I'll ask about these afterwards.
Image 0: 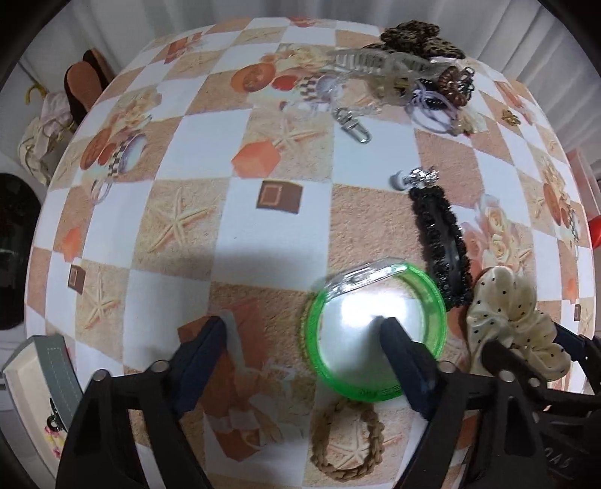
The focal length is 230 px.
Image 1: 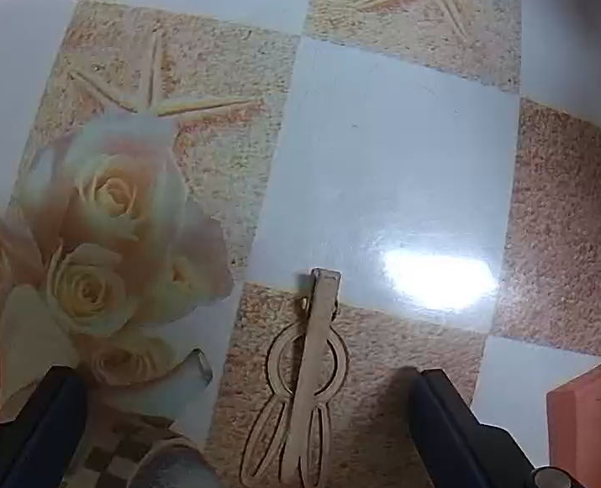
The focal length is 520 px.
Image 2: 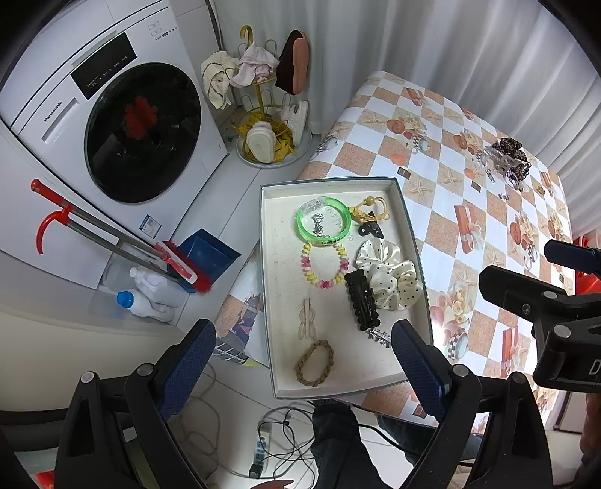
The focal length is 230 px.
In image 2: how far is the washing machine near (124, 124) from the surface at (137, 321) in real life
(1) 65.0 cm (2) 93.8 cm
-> (1) 65.0 cm
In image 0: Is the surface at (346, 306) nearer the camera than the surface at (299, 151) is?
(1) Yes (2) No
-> (1) Yes
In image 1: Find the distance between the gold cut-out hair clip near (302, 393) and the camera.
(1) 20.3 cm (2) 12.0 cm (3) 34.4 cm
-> (2) 12.0 cm
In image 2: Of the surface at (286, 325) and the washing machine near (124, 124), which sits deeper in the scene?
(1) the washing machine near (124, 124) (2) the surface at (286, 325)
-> (1) the washing machine near (124, 124)
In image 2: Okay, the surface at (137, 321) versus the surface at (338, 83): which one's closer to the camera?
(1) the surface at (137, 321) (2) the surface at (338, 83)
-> (1) the surface at (137, 321)
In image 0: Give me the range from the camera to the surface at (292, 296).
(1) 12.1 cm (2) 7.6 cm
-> (1) 12.1 cm
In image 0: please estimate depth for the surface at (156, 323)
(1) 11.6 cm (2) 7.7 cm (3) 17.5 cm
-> (1) 11.6 cm
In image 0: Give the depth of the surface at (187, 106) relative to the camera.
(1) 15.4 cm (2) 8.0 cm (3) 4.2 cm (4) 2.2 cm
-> (1) 15.4 cm
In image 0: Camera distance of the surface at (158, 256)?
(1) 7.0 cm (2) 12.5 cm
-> (2) 12.5 cm
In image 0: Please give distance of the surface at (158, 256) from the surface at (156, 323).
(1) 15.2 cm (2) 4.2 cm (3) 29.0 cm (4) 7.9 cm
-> (2) 4.2 cm
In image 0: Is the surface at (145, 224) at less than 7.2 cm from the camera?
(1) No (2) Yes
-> (1) No
